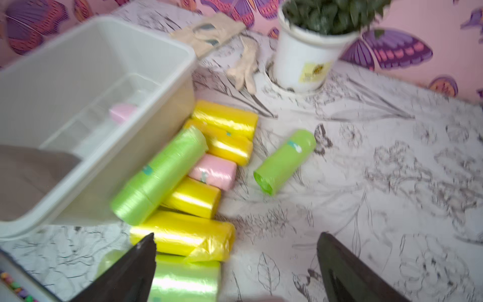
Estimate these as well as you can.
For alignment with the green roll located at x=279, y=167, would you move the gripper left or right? right
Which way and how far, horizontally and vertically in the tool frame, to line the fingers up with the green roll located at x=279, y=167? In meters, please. 0.070 meters right / 0.068 meters down
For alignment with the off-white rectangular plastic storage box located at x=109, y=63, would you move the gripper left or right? left
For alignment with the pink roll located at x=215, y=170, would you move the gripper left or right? left
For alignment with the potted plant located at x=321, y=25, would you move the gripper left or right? right
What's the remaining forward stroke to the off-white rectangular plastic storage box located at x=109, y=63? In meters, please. roughly 0.301 meters
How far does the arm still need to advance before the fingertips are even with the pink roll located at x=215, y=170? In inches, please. roughly 6.9 inches
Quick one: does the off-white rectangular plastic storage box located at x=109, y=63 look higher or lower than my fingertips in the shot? higher
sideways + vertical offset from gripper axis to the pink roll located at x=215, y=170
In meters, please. 0.039 meters left / 0.069 meters down
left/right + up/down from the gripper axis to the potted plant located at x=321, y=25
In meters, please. 0.143 meters right / 0.135 meters up
